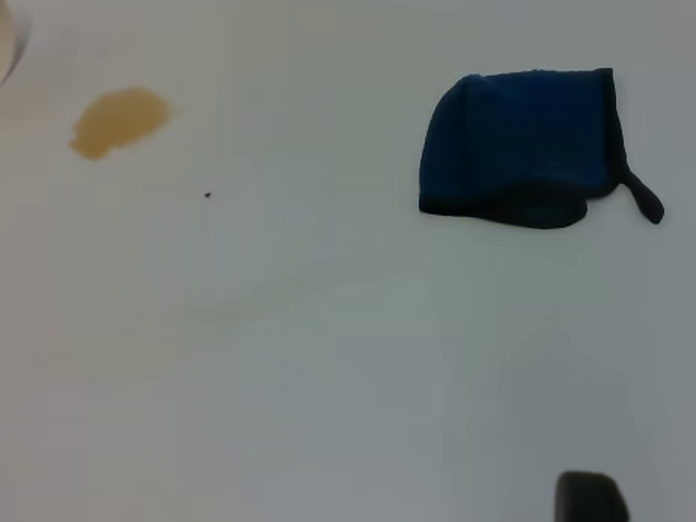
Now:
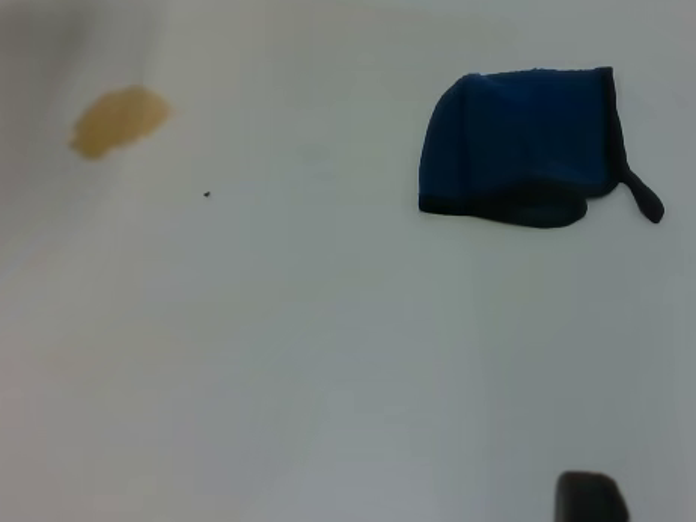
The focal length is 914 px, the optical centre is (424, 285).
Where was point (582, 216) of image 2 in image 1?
[582, 217]
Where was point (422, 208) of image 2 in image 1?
[422, 209]
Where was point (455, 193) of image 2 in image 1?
[456, 194]
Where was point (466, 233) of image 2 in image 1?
[466, 233]
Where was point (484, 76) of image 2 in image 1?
[484, 77]
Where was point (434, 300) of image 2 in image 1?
[434, 301]
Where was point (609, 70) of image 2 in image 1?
[609, 71]
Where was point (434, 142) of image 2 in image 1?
[435, 143]
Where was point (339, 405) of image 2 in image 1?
[339, 405]
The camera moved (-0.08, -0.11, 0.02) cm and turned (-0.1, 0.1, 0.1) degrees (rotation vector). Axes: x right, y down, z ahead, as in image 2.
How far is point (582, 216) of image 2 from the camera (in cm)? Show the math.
Same point in image 1: (582, 217)
Lens distortion: small
With the camera's turn undone = (582, 217) rotated by (0.1, -0.1, -0.1) degrees = (580, 215)
Parallax in x = 580 - 582 = -2 px, too small to triangulate
Estimated depth ≈ 58.9 cm
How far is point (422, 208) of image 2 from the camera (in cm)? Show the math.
Same point in image 1: (422, 209)
Lens distortion: small
With the camera's turn undone = (422, 209) rotated by (0.1, -0.1, -0.1) degrees = (420, 207)
Parallax in x = 420 - 422 = -2 px, too small to triangulate
Estimated depth ≈ 59.4 cm
